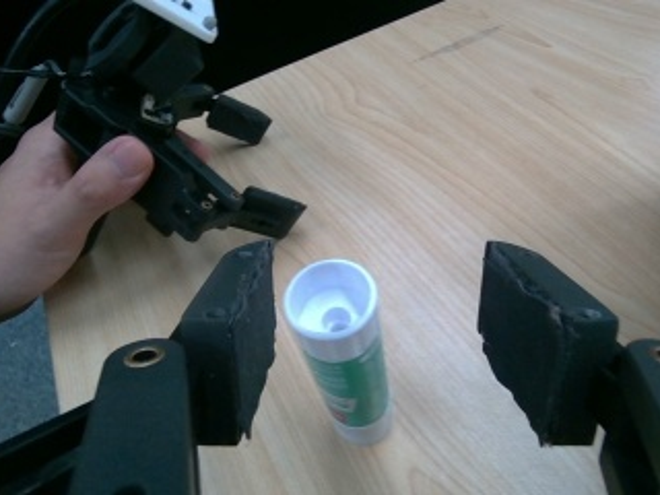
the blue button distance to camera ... Not found.
pixel of the small white-capped tube ... column 345, row 351
nearer the camera, pixel column 81, row 380 or pixel column 314, row 180 ... Pixel column 81, row 380.
pixel column 648, row 145 observed depth ... 26.8cm.
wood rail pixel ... Not found.
